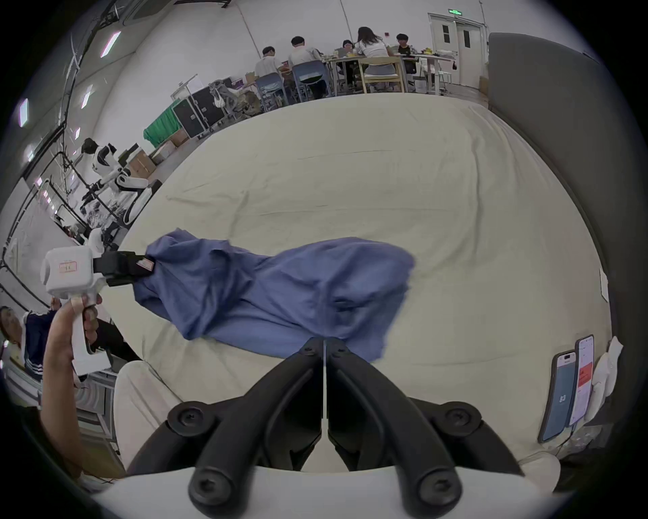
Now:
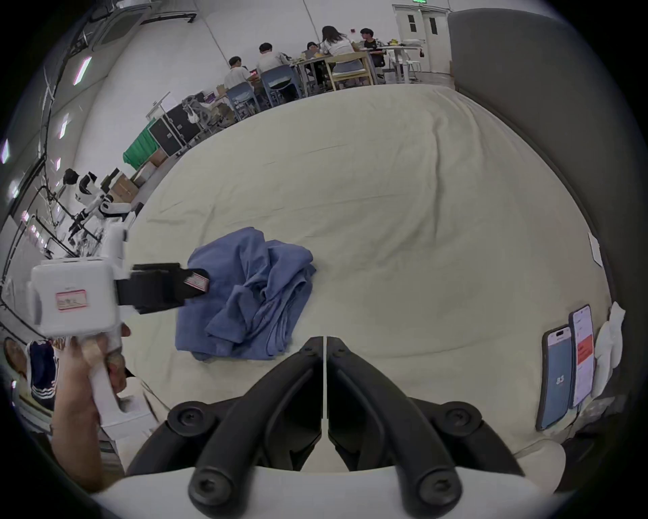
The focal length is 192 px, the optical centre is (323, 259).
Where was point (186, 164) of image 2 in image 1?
[210, 148]
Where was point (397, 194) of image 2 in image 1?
[441, 209]
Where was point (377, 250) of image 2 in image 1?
[423, 262]
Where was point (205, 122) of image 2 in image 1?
[230, 107]
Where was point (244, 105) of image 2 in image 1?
[272, 95]
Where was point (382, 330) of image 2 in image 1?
[424, 339]
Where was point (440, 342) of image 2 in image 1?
[473, 354]
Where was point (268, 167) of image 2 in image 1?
[307, 161]
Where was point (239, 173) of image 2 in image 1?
[274, 163]
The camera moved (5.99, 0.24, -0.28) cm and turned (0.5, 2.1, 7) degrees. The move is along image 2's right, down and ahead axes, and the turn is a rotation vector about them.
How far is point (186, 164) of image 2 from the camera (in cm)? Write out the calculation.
Same point in image 1: (210, 148)
Lens distortion: too large to triangulate
Depth ≈ 90.6 cm
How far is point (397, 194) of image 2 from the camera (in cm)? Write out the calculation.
Same point in image 1: (441, 209)
Lens distortion: too large to triangulate
Depth ≈ 31.1 cm
